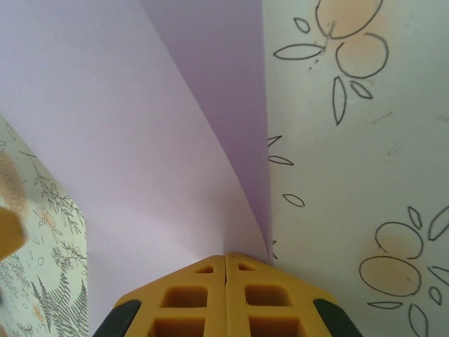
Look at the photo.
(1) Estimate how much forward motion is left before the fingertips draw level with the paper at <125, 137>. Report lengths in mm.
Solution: Still 28 mm.
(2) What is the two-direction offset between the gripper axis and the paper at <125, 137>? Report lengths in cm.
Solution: You'd move 4 cm left and 4 cm up.
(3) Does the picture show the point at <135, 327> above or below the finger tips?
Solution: In the picture, the point at <135, 327> is below the finger tips.
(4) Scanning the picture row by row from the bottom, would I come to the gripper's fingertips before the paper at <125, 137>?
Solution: Yes.
